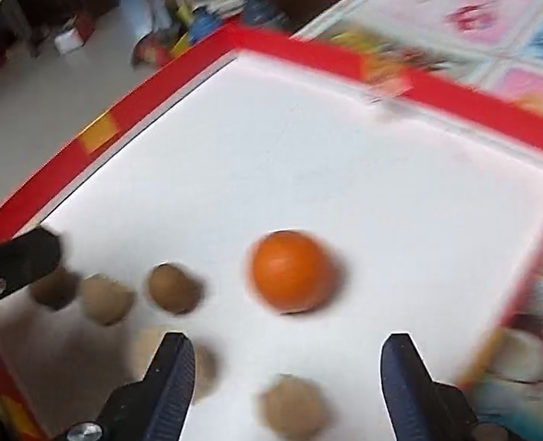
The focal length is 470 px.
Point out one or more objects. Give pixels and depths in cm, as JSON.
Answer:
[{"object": "red-rimmed white tray", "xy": [263, 41], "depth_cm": 30.2}]

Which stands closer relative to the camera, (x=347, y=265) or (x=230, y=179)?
(x=347, y=265)

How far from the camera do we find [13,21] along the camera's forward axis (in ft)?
9.541

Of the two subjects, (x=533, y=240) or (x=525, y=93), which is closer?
(x=533, y=240)

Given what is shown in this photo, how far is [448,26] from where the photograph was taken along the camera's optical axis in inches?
12.37

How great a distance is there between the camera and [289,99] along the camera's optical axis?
28.2 centimetres

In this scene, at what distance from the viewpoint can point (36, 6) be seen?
11.023 feet

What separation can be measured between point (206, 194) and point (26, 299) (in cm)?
11.8

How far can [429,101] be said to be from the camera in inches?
9.23

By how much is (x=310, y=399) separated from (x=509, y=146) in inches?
6.11

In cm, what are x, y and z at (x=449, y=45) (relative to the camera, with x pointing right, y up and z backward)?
(12.4, 12.3, -29.8)

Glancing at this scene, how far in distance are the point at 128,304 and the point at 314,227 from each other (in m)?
0.093

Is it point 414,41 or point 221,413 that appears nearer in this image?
point 221,413

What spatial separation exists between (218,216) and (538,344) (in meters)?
0.158

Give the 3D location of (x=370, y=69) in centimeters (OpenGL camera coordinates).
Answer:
(5.4, 8.4, -24.8)

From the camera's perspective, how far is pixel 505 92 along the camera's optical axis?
0.815 feet

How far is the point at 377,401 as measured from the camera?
0.157m

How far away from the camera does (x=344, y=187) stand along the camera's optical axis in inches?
8.91
